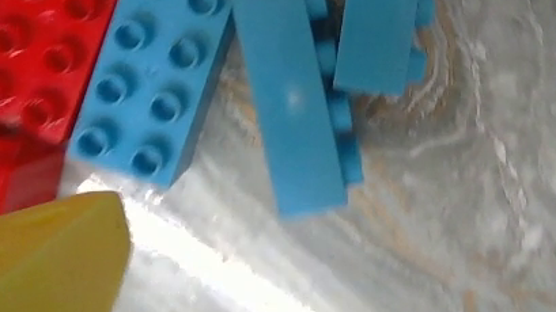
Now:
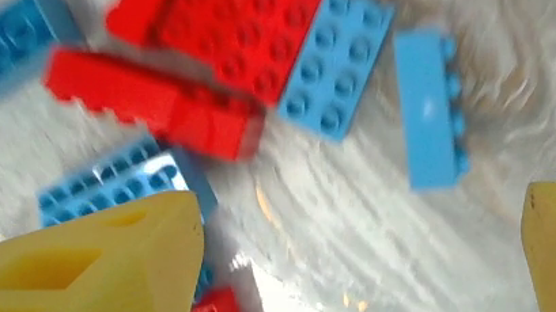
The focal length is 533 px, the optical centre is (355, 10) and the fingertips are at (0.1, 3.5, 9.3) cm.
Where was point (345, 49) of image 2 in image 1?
[166, 50]
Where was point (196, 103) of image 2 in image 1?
out of view
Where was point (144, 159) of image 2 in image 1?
out of view
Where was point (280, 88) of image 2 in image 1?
[71, 115]
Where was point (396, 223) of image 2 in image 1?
[266, 280]
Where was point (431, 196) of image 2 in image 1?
[312, 238]
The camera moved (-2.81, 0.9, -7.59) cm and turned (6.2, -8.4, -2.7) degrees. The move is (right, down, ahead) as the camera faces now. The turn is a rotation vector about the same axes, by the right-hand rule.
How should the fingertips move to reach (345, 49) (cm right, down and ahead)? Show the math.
In image 1: (166, 50)
Lens distortion: small
Corrected for the turn = (166, 50) rotated by (-6.2, 8.4, 2.7) degrees = (245, 99)
Disparity in x = 245 - 345 = -100 px
Pixels from centre = 245 - 355 = -110 px
Depth = (focal length * move right - pixels from centre * move ahead) / disparity = (533 * (-2.81) - (-110) * (-7.59)) / (-100) = (-1497.73 - 834.9) / (-100) = -2332.63 / (-100) = 23.3 cm
Right of the camera = (x - centre x) * depth / focal length = (345 - 355) * 23.3 / 533 = -0.4 cm
Down from the camera = (y - centre y) * depth / focal length = (49 - 10) * 23.3 / 533 = 1.7 cm
Offset = (right, down, depth) - fingertips = (-0.4, 1.7, 23.3) - (0.1, 3.5, 9.3) = (-0.5, -1.8, 14.0) cm
If I closed now, would that point be between the fingertips? no
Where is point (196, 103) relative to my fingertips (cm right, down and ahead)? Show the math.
In image 1: out of view, so can't triangulate
Estimated depth ~ 22.7 cm
Right of the camera = (x - centre x) * depth / focal length = (196 - 355) * 22.7 / 533 = -6.8 cm
Down from the camera = (y - centre y) * depth / focal length = (103 - 10) * 22.7 / 533 = 4.0 cm
Offset = (right, down, depth) - fingertips = (-6.8, 4.0, 22.7) - (0.1, 3.5, 9.3) = (-6.9, 0.5, 13.4) cm
If I closed now, would that point be between the fingertips? no
